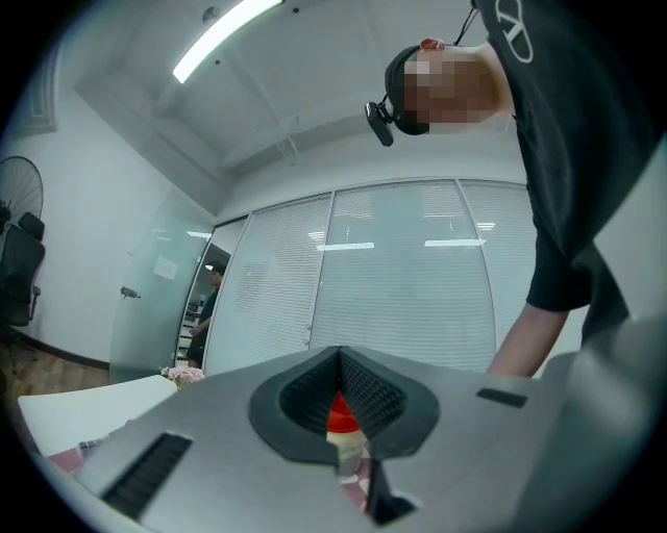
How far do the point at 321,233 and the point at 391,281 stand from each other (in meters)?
0.668

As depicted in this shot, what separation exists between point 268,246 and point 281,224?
10.21 inches

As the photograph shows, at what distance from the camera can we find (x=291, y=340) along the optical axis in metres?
0.977

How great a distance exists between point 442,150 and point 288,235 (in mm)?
1788

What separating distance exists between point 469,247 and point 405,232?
43.4cm

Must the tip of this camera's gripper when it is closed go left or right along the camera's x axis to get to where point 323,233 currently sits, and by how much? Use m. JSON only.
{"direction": "left", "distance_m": 0.091}

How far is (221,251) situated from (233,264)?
920mm

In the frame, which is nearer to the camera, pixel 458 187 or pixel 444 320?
pixel 444 320

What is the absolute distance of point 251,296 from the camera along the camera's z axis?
1.257 m

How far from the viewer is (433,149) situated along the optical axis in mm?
1233

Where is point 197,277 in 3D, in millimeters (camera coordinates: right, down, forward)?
(-1967, 131, 1851)

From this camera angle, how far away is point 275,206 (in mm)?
1643

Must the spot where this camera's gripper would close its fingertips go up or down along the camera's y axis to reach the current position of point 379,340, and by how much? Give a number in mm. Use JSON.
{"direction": "down", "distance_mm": 353}

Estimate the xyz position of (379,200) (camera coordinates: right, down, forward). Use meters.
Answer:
(0.372, -0.553, 1.190)

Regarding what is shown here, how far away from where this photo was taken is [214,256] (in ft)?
6.901

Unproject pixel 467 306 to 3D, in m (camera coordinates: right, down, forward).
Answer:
(0.744, 0.214, 0.710)

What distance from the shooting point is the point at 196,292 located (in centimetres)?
182.9

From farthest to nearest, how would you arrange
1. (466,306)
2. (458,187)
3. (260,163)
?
(260,163) → (458,187) → (466,306)

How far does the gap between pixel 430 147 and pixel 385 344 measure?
1908 millimetres

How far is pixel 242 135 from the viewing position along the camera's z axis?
5.708 feet

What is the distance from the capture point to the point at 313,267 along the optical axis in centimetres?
115.8

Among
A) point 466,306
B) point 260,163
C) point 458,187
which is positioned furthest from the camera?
point 260,163

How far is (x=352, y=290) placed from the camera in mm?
981

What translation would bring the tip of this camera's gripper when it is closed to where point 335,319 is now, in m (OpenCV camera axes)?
(-0.001, 0.262, 0.837)

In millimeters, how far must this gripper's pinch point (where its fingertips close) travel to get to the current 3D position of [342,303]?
880

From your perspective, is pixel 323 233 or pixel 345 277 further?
pixel 323 233
